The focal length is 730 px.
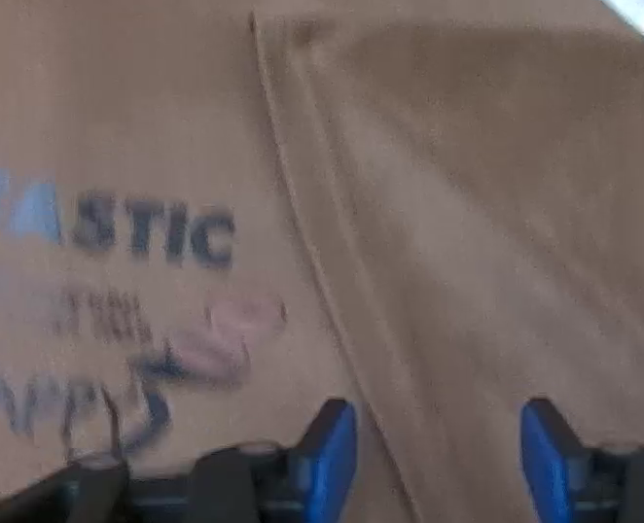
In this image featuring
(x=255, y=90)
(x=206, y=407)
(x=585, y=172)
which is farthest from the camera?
(x=585, y=172)

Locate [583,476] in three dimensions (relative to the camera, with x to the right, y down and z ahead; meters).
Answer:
(0.035, 0.030, 0.090)

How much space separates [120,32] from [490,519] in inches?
6.54

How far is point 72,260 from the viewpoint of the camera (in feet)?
0.531

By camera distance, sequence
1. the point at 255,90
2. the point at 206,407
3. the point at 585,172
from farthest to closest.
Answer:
1. the point at 585,172
2. the point at 255,90
3. the point at 206,407

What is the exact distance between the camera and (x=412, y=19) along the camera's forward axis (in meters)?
0.226

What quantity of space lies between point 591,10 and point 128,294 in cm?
22.1

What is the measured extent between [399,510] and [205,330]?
0.066 m

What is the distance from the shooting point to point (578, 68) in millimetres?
255

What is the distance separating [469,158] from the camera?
21.9 cm

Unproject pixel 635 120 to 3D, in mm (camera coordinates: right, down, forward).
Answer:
(123, -56, 260)

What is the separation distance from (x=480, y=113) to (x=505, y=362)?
8.3cm

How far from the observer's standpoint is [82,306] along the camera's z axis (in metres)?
0.160

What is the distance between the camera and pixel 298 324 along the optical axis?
18.0cm

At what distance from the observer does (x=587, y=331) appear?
0.216m

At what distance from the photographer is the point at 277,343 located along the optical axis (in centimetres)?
17.6

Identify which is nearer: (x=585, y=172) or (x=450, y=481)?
(x=450, y=481)

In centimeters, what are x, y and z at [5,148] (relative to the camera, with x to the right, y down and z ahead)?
(-7.9, -2.6, 16.2)

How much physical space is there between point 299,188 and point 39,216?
0.069 metres

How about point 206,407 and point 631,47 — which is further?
point 631,47

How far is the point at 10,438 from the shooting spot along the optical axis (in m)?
0.144

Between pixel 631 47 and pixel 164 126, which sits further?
pixel 631 47

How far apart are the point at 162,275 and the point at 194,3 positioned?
0.267 ft
